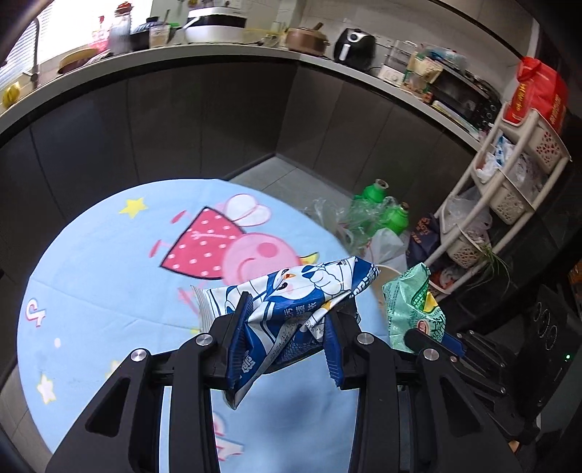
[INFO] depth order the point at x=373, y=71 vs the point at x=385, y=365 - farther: The point at x=373, y=71
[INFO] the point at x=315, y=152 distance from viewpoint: 1382 mm
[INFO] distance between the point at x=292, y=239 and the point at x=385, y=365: 282 mm
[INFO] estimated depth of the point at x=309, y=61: 981 mm
